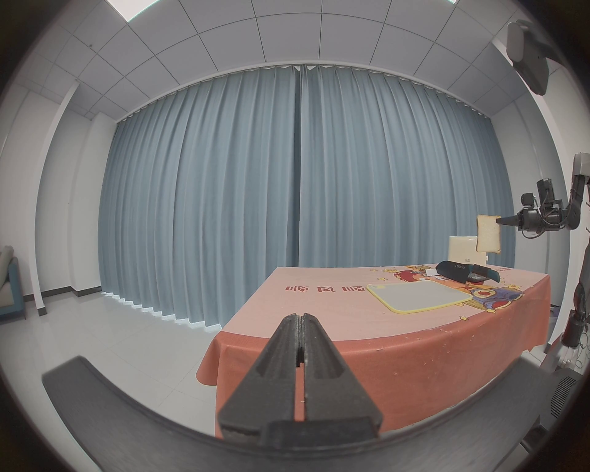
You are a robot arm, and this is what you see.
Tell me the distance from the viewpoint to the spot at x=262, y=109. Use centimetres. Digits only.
131.5
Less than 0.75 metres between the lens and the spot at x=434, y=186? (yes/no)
No.
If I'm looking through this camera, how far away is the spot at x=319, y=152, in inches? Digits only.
50.3
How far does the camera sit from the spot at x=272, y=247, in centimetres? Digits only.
127.1
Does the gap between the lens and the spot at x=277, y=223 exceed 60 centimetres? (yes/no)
Yes.
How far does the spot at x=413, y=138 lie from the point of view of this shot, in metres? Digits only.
1.211
